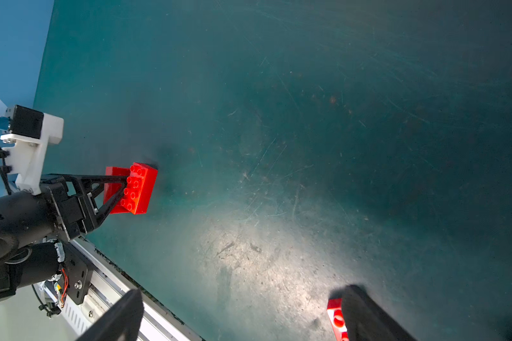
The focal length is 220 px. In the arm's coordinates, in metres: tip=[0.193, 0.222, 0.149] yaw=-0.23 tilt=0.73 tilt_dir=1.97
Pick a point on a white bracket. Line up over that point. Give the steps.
White bracket: at (32, 155)
Where the gripper would land: (295, 247)
Offset right in the image ≈ -0.264 m
Offset up in the image ≈ 0.091 m
Image right, in the arm's axes = (cos(yaw), sin(yaw)) = (cos(-0.23), sin(-0.23)) = (0.974, -0.228)
Image up, in the arm's axes = (-sin(yaw), cos(yaw)) = (0.228, 0.974)
Move = offset right × image right + offset up × image up = -0.264 × (0.974, -0.228) + 0.091 × (0.228, 0.974) = (-0.236, 0.149) m
Target = tip + move = (0.193, 0.222) + (-0.236, 0.149) = (-0.043, 0.371) m
Length of the move = √((-0.236)² + 0.149²) = 0.279 m
Lined up before the move (within 0.02 m)? 0.279 ≥ 0.02, so no
